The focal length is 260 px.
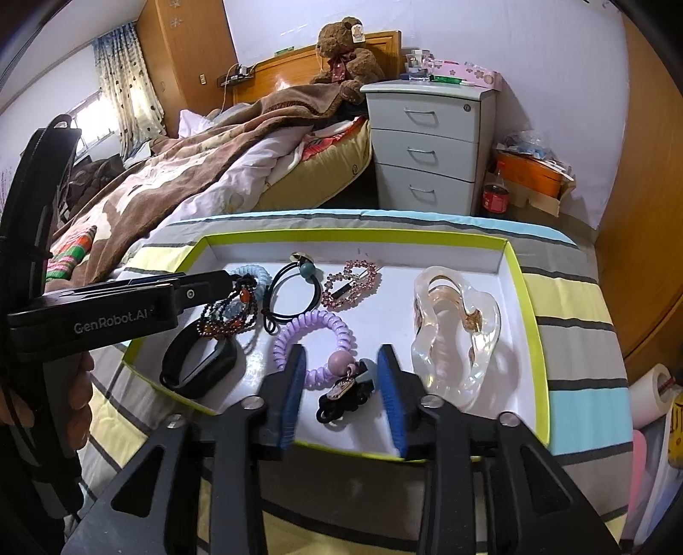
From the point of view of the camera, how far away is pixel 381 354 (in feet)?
0.365

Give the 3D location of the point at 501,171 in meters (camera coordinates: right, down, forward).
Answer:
(0.583, -0.417, 0.751)

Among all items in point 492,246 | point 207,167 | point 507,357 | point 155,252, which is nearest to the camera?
point 507,357

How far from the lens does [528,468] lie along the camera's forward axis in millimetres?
45

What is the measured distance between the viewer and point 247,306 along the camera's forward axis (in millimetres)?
187

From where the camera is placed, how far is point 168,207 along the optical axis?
52.4 cm

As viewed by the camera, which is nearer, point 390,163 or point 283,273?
point 283,273

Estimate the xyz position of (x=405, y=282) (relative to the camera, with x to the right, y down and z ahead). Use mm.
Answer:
(49, -3, 194)

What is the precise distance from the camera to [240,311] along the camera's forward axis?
18.5 centimetres

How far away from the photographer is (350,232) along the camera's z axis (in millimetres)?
200

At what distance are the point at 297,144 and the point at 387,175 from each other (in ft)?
1.163

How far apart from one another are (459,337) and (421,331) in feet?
0.155

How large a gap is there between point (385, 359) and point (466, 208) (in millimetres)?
869

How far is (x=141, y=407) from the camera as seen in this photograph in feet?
0.492

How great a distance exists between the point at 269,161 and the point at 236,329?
24.01 inches

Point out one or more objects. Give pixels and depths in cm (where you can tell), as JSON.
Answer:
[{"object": "purple coil tie", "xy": [316, 331]}, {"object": "teal bead", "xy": [307, 270], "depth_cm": 20.5}, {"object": "black wristband", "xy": [205, 365], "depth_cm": 15.0}, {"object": "pink rhinestone clip", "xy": [352, 281], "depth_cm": 19.8}, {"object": "dark beaded bracelet", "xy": [226, 314]}]

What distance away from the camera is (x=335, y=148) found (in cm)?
78.9

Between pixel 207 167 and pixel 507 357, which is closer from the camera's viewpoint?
pixel 507 357
